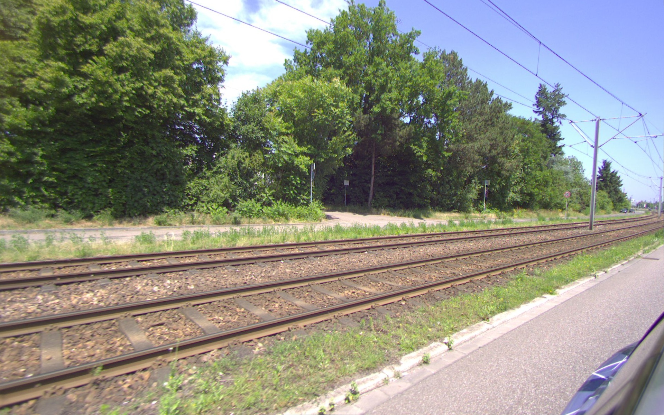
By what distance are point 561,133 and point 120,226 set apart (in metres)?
83.1

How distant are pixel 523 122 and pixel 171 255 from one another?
4665cm

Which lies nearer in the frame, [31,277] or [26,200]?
[31,277]

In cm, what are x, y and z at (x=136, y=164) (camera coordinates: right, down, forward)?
(-828, -164, 1489)

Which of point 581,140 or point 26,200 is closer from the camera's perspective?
point 26,200

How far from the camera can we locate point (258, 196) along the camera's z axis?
1893cm

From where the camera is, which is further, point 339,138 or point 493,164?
point 493,164

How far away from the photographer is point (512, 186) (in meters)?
38.5

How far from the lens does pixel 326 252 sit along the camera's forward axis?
893cm

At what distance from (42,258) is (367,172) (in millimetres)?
27481

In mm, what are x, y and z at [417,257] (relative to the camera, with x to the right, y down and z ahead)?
(2393, 1372, 9101)

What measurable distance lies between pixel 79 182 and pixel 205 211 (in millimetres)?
5590

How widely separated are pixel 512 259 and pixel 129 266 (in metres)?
9.44

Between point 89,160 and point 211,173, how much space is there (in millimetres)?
5137

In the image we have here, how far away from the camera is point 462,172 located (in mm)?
34529

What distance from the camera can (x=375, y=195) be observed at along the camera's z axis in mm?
32633

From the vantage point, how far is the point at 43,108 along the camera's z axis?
13297mm

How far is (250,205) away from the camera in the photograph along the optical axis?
18154mm

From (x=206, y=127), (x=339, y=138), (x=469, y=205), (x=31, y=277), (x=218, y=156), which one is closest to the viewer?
(x=31, y=277)

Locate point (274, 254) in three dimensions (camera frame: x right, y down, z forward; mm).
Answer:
(-1391, 1269, 8999)

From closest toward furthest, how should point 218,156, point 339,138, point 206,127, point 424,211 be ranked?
point 206,127 < point 218,156 < point 339,138 < point 424,211

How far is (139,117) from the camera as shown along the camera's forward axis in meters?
15.1

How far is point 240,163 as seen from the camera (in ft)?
59.4
